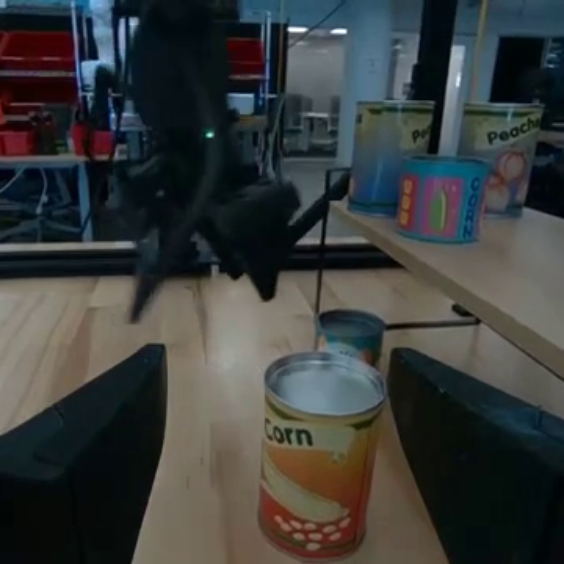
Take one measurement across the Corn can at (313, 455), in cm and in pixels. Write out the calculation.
True size ~ 6.3 cm
Edges: (261, 453), (374, 458)
Size in the image = sqrt((374 - 261)**2 + (458 - 453)**2) = 113 px
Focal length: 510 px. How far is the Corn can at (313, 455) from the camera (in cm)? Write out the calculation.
Distance = focal length * true size / size in the image = 510 * 6.3 / 113 = 28.4 cm
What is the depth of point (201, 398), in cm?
44.4
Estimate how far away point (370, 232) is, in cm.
42.7
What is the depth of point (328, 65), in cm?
402.2
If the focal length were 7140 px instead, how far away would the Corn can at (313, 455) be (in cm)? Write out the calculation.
Distance = focal length * true size / size in the image = 7140 * 6.3 / 113 = 398.1 cm
